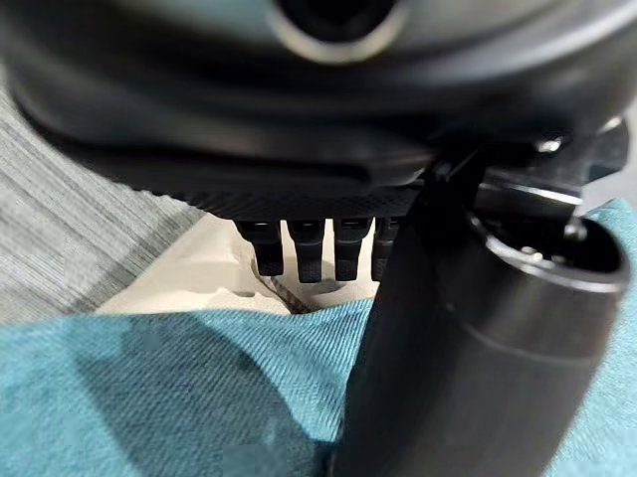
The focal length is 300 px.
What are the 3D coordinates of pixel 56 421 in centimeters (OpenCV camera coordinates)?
(-9.1, 5.6, 9.8)

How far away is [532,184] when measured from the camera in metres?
0.061

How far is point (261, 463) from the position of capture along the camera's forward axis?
0.097 m

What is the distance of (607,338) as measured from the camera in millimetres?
60

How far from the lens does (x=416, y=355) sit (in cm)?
7.0

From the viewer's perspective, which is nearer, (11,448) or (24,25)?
(24,25)

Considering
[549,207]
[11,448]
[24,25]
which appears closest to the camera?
[24,25]

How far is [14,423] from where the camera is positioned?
0.097 m

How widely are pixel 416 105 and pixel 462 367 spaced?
0.053 metres

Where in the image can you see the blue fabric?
(149, 397)

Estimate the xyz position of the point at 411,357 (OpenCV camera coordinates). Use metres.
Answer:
(0.018, 0.025, 0.071)

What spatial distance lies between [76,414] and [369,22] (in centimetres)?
13.6

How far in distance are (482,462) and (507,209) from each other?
61 mm

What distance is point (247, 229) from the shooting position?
4.44 inches

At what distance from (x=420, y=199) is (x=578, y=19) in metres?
0.038

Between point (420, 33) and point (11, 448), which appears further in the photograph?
point (11, 448)

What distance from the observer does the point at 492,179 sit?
0.061 meters

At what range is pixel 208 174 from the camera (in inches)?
2.60
